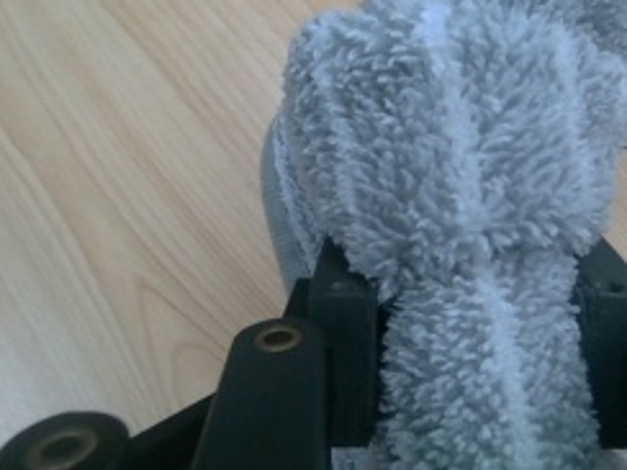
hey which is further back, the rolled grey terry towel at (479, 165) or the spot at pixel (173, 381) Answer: The spot at pixel (173, 381).
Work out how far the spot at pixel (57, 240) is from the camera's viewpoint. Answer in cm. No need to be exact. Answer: 24 centimetres.
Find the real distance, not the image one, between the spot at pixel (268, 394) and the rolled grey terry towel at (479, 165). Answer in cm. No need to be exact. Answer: 4 centimetres.
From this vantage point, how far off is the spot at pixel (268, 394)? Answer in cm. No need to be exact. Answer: 6 centimetres.
